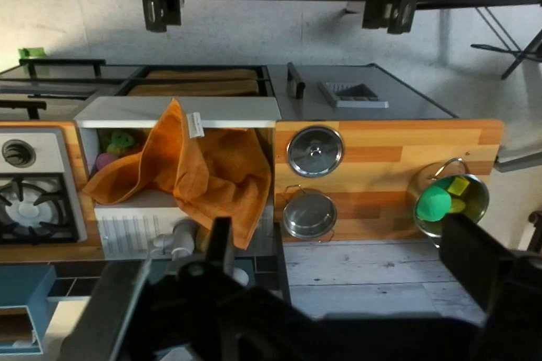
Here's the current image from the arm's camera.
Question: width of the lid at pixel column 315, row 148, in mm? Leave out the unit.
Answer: 95

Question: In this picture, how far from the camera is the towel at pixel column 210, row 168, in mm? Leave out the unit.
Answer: 715

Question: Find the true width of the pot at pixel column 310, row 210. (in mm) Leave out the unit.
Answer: 98

